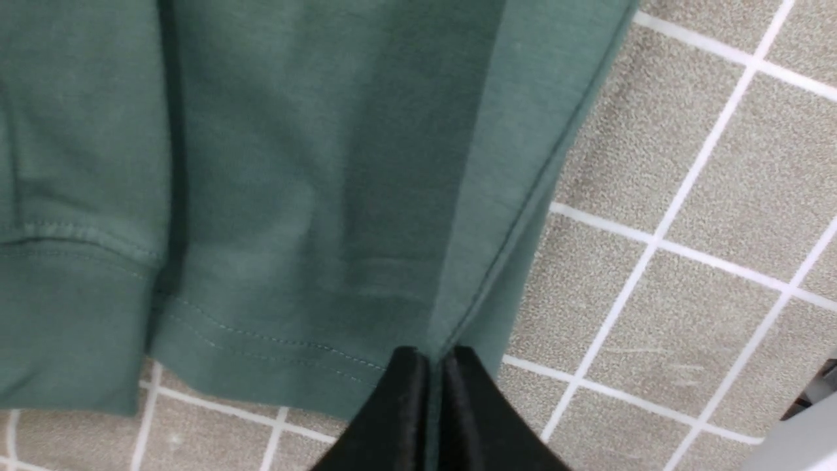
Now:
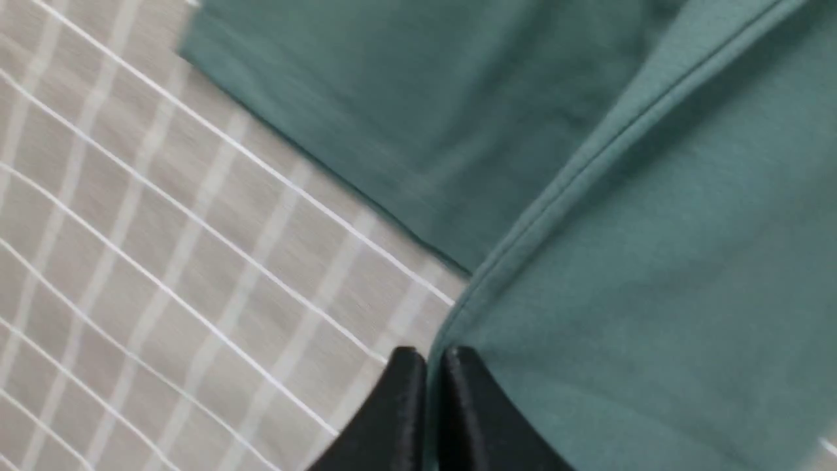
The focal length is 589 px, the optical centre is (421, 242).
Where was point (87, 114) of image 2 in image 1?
out of view
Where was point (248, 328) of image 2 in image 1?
out of view
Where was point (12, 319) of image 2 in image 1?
out of view
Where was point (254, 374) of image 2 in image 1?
out of view
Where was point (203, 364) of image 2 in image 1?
out of view
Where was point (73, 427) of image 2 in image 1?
out of view
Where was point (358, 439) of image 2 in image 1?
on the gripper
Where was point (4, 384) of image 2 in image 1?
out of view
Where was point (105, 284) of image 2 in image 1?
out of view
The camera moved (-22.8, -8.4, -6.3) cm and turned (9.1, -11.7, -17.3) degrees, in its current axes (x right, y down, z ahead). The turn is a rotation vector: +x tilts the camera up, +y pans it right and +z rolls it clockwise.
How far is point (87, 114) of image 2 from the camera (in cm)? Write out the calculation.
In image 1: out of view, so can't triangulate
Depth ≈ 32.4 cm
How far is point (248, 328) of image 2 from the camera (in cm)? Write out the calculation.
In image 1: out of view, so can't triangulate
Depth ≈ 31.7 cm
